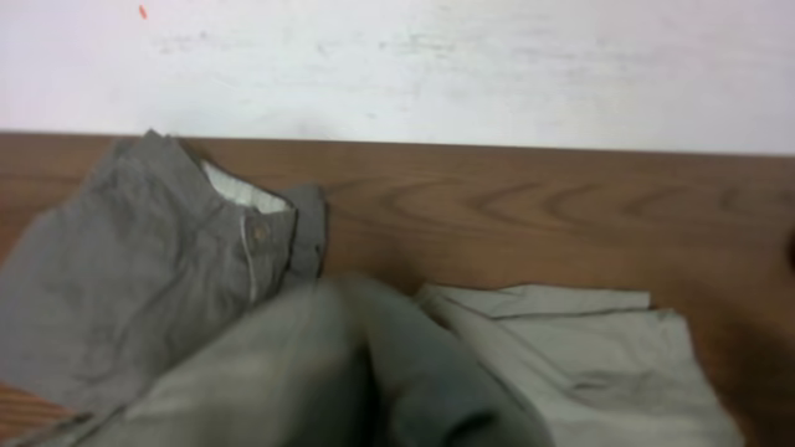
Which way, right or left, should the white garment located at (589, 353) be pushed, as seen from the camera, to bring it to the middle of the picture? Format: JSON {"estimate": "left"}
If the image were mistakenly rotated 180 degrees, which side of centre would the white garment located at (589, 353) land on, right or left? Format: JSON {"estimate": "left"}
